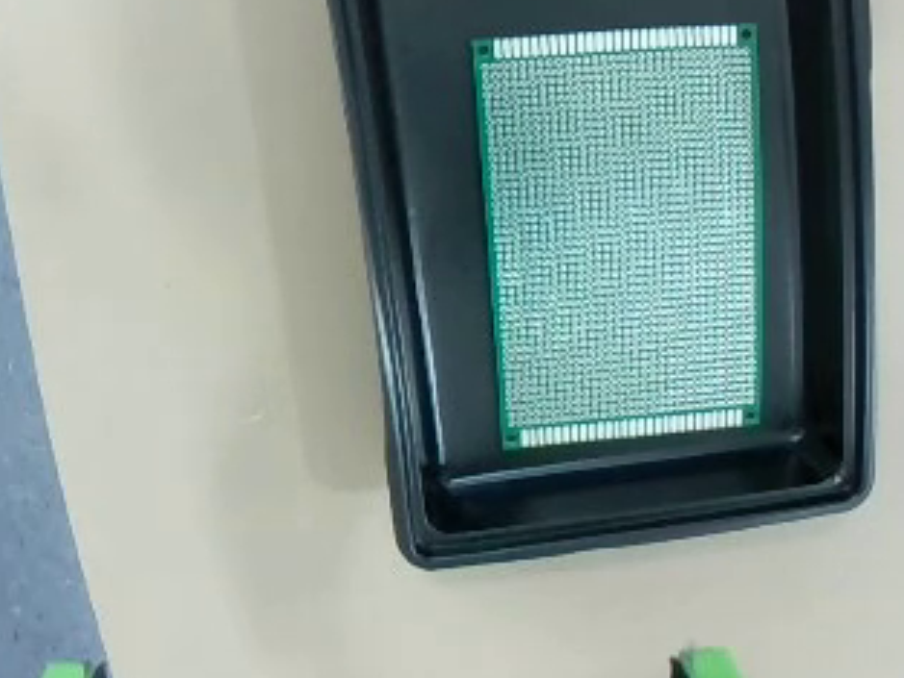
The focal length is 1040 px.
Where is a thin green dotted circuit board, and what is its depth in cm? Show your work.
Position in the image: (616, 131)
Edge pixels: (489, 244), (760, 223)
Span in the image = √((760 - 489)² + (244 - 223)²) = 272 px
Real span ≈ 7.9 cm
Depth = focal length · real span / span in the image = 1040 · 7.9 / 272 = 30.2 cm
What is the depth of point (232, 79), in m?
0.279
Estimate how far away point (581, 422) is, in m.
0.307
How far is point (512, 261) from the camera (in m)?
0.291
